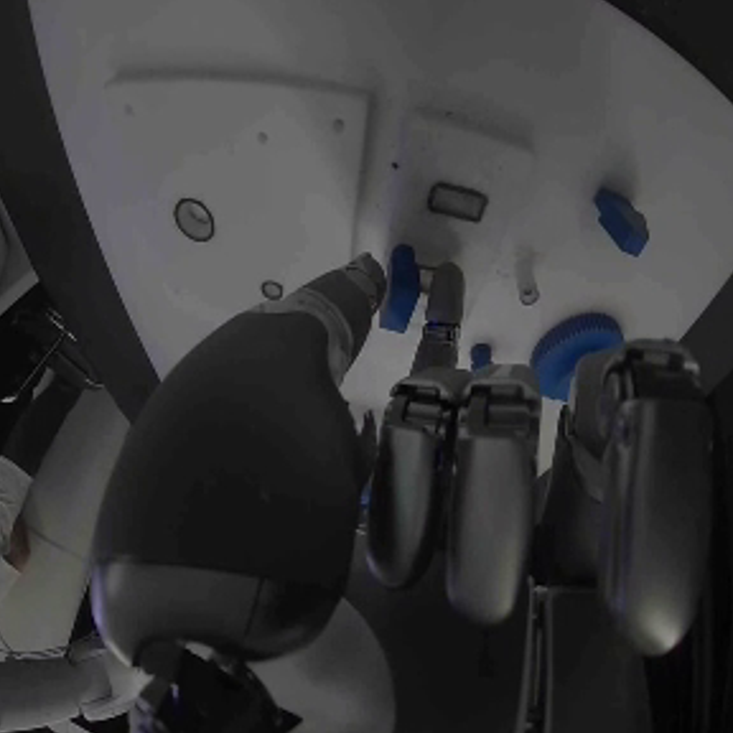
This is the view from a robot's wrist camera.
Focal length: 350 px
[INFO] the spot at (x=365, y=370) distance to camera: 8.9 inches.
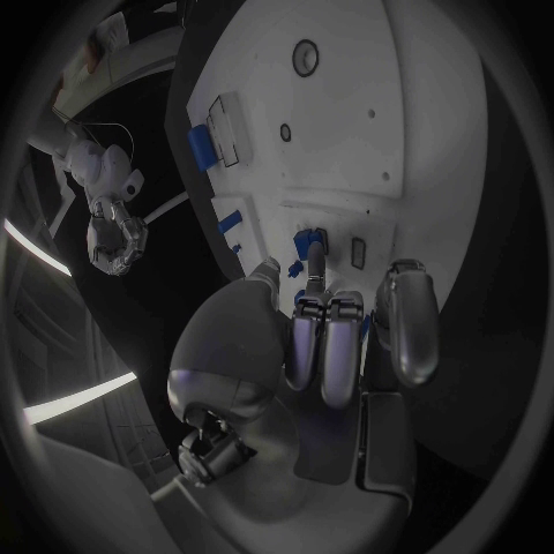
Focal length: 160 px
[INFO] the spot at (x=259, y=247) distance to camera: 9.4 inches.
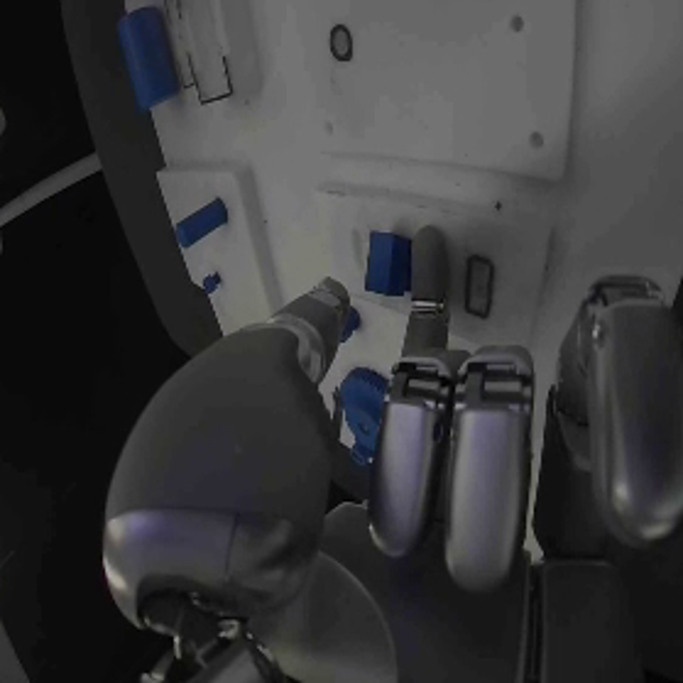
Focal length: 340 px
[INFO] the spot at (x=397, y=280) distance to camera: 5.5 inches.
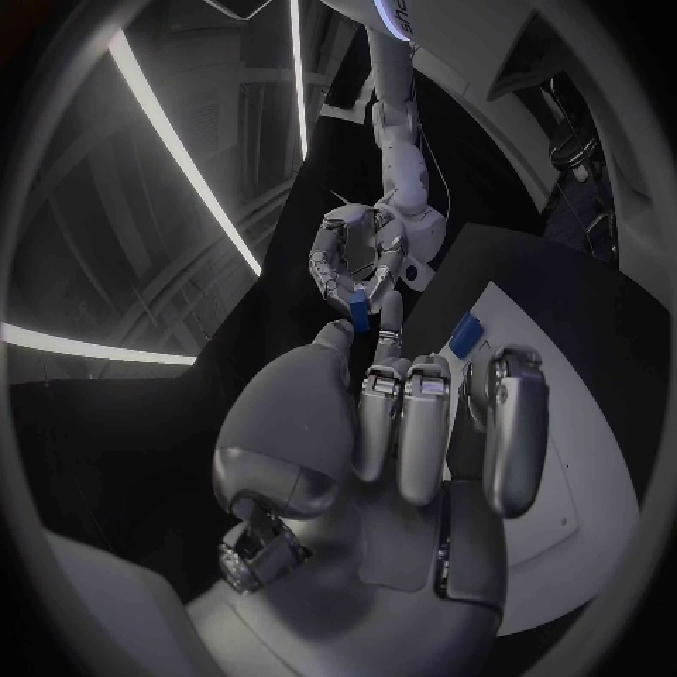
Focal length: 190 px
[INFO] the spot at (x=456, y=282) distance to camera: 16.7 inches.
